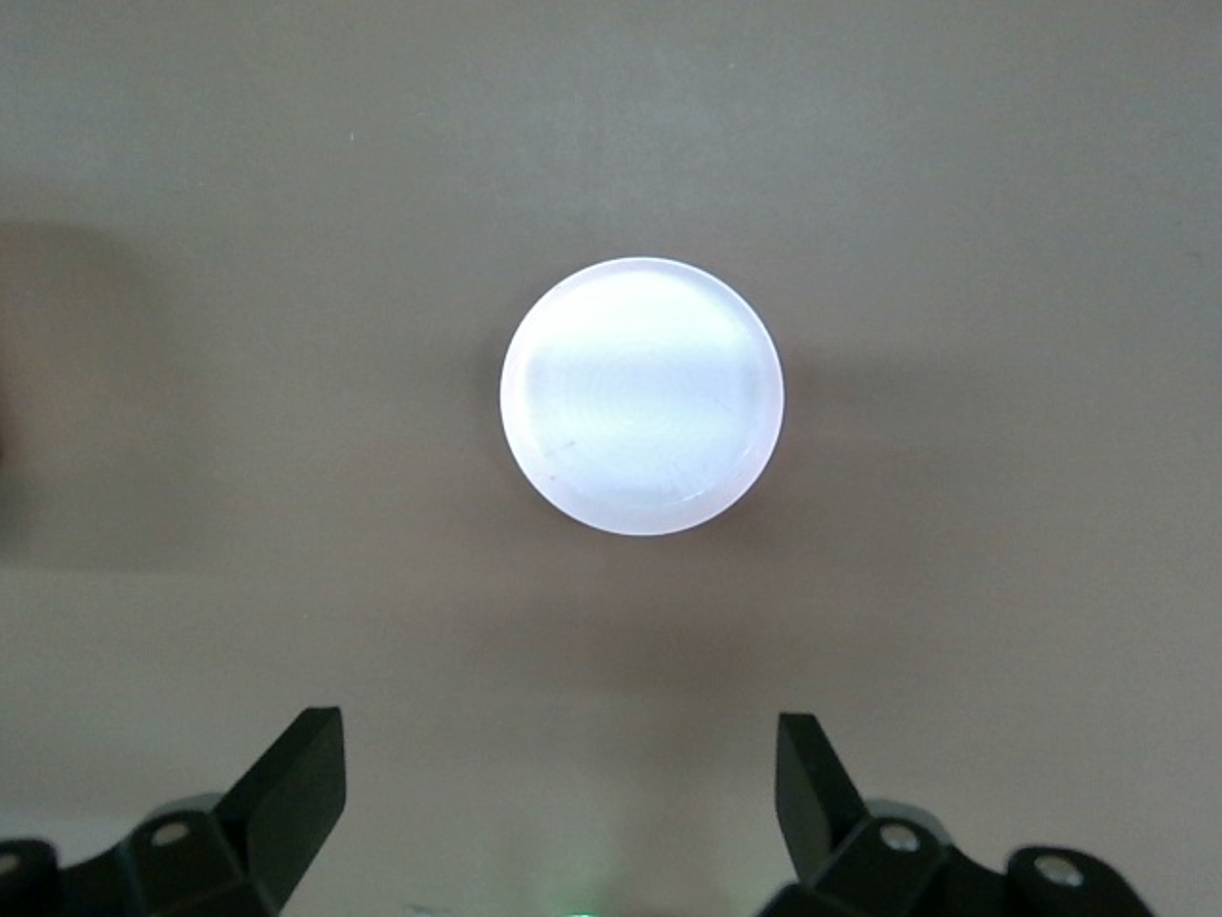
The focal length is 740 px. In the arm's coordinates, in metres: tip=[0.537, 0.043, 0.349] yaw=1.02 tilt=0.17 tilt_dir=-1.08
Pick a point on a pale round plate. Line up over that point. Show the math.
Pale round plate: pixel (642, 390)
Spot straight below the gripper: (638, 416)
Gap right in the image ≈ 0.003 m
Gap up in the image ≈ 0.017 m
Image right, in the arm's axes = (cos(yaw), sin(yaw)) = (cos(1.02), sin(1.02)) = (0.523, 0.852)
Image up, in the arm's axes = (-sin(yaw), cos(yaw)) = (-0.852, 0.523)
Move = gap right * image right + gap up * image up = 0.003 * (0.523, 0.852) + 0.017 * (-0.852, 0.523) = (-0.013, 0.011) m
Goal = tip + move = (0.537, 0.043) + (-0.013, 0.011) = (0.524, 0.054) m
Length of the move = sqrt((-0.013)^2 + 0.011^2) = 0.017 m
Already lined up (within 0.02 m)? 0.017 < 0.02, so yes
